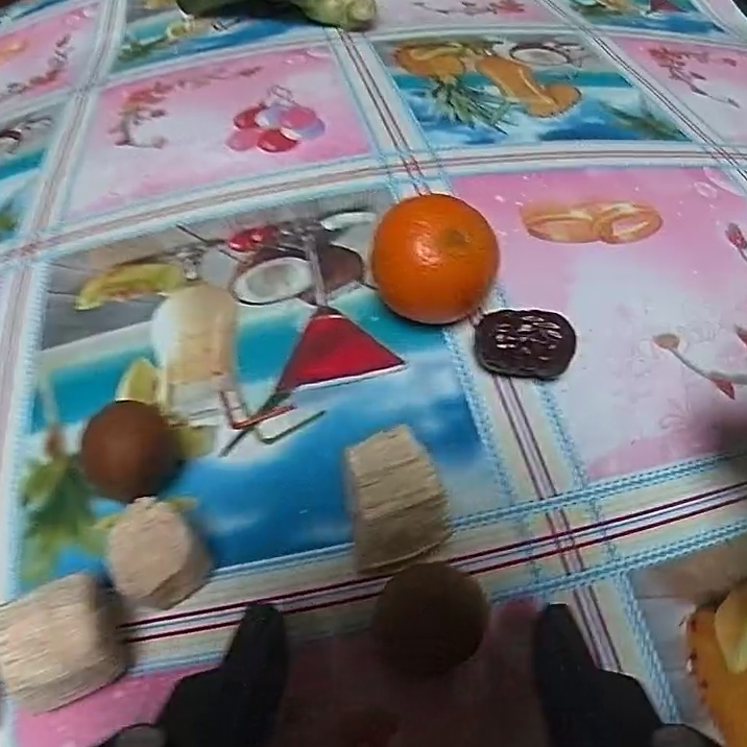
Prompt: To put the orange at (435, 258) on the opposite side of the smooth round brown fruit at (127, 448) in the camera's view, should it be moved right or left?
Response: left

Prompt: Which side should I shove the smooth round brown fruit at (127, 448) from, right or left, so it slides out of the frame across the closer side edge?
Response: right

